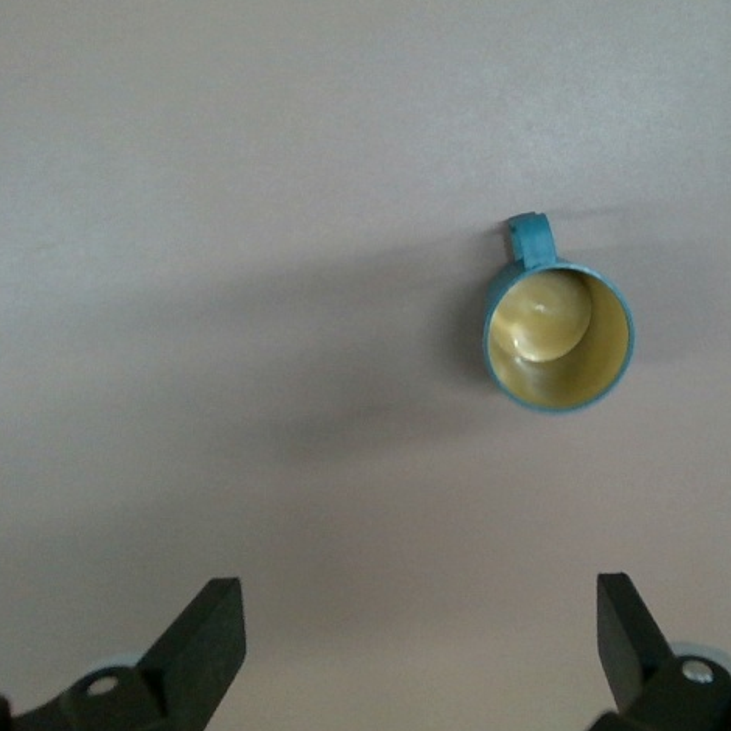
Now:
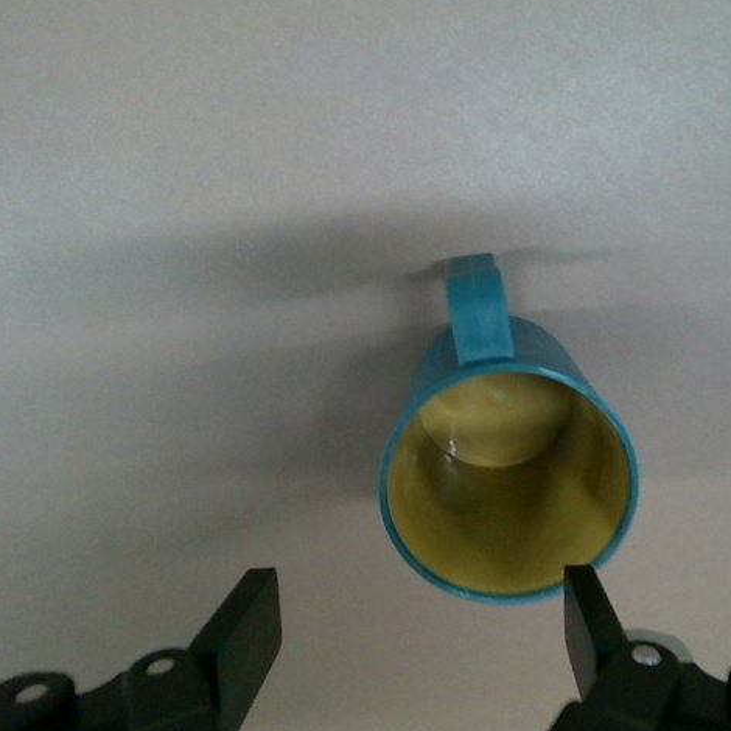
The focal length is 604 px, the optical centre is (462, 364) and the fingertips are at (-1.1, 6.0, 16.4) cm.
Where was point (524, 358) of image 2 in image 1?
[563, 266]
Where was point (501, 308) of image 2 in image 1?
[549, 235]
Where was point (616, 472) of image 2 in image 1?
[624, 333]
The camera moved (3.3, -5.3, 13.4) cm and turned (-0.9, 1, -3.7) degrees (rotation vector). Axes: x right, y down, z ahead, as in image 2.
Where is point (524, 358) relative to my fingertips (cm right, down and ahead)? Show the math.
Match in image 1: (563, 266)
Lens distortion: small
Without the rotation = (563, 266) rotated by (0.9, -1, 3.7) degrees = (559, 263)
Shift in y = 263 - 358 = -95 px
Pixels from centre = 263 - 364 = -101 px
Depth = (focal length * move down - pixels from centre * move ahead) / shift = (604 * (-5.3) - (-101) * 13.4) / (-95) = (-3201.2 - (-1353.4)) / (-95) = -1847.8 / (-95) = 19.5 cm
Right of the camera = (x - centre x) * depth / focal length = (524 - 462) * 19.5 / 604 = 2.0 cm
Down from the camera = (y - centre y) * depth / focal length = (358 - 364) * 19.5 / 604 = -0.2 cm
Offset = (right, down, depth) - fingertips = (2.0, -0.2, 19.5) - (-1.1, 6.0, 16.4) = (3.1, -6.2, 3.1) cm
Between the fingers? no
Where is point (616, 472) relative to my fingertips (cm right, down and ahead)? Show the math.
Match in image 1: (624, 333)
Lens distortion: small
Without the rotation = (624, 333) rotated by (0.9, -1, 3.7) degrees = (615, 334)
Shift in y = 334 - 472 = -138 px
Pixels from centre = 334 - 364 = -30 px
Depth = (focal length * move down - pixels from centre * move ahead) / shift = (604 * (-5.3) - (-30) * 13.4) / (-138) = (-3201.2 - (-402)) / (-138) = -2799.2 / (-138) = 20.3 cm
Right of the camera = (x - centre x) * depth / focal length = (616 - 462) * 20.3 / 604 = 5.2 cm
Down from the camera = (y - centre y) * depth / focal length = (472 - 364) * 20.3 / 604 = 3.6 cm
Offset = (right, down, depth) - fingertips = (5.2, 3.6, 20.3) - (-1.1, 6.0, 16.4) = (6.3, -2.4, 3.9) cm
Between the fingers? no
